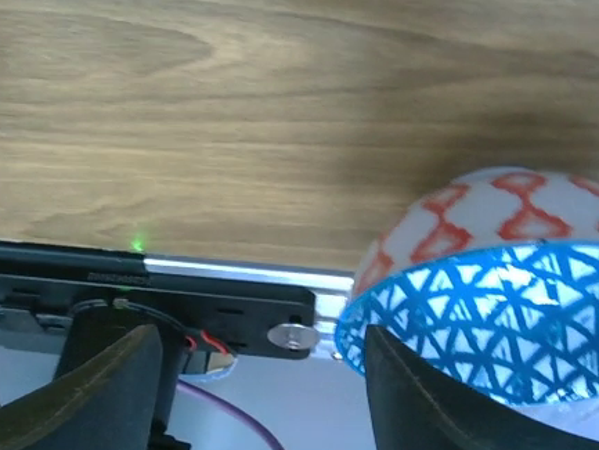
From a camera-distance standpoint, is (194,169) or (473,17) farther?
(194,169)

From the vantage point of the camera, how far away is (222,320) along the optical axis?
0.988ft

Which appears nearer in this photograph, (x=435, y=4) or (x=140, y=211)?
(x=435, y=4)

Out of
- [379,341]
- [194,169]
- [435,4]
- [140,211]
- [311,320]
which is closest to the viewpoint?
[379,341]

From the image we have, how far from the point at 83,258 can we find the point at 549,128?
214 mm

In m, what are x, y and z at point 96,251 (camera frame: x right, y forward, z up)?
(-0.100, 0.264, -0.013)

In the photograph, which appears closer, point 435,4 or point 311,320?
point 435,4

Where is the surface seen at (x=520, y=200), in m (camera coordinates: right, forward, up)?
(0.059, 0.148, 0.006)

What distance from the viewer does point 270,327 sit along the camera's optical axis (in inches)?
11.90

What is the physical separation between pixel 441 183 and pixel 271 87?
7.3 cm

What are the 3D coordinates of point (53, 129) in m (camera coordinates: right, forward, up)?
(-0.090, 0.197, 0.035)

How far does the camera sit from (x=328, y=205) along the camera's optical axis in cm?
22.0

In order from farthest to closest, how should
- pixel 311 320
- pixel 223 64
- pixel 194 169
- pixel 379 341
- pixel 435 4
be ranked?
pixel 311 320
pixel 194 169
pixel 223 64
pixel 435 4
pixel 379 341

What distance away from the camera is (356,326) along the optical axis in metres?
0.190

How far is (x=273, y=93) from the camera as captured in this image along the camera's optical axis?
177mm

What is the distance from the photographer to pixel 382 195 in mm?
212

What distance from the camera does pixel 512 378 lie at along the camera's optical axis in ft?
0.707

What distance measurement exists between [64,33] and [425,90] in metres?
0.111

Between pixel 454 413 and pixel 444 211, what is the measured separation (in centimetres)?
8.3

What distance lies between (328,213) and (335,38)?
0.081m

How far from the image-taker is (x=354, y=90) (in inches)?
6.83

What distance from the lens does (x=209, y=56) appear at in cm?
16.8

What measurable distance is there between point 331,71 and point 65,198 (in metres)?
0.130
